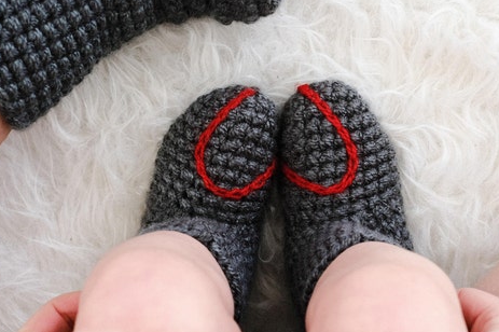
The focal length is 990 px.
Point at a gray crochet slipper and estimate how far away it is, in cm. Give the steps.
Location: (218, 179)
Edge pixels: (222, 88), (235, 315)
Size in the image = sqrt((235 - 222)^2 + (315 - 88)^2) = 227 px
Actual size ≈ 11.0 cm
Depth = focal length * actual size / size in the image = 990 * 11.0 / 227 = 48.0 cm
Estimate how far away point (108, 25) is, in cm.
46.4
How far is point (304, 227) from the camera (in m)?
0.485
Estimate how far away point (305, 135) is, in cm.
48.0
